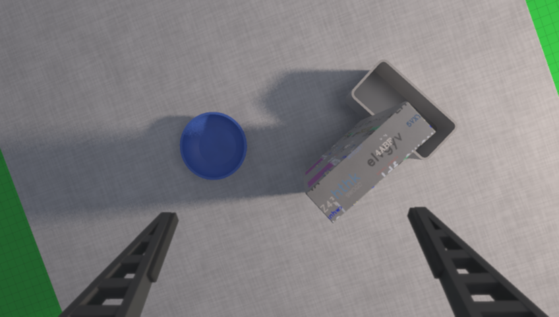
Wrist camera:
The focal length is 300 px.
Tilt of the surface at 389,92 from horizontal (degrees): 0°
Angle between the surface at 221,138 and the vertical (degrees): 90°
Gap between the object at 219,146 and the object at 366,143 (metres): 0.088 m
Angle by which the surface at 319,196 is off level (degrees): 0°
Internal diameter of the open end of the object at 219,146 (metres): 0.093 m
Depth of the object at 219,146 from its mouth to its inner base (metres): 0.023 m
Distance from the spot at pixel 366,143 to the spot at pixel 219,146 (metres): 0.264 m
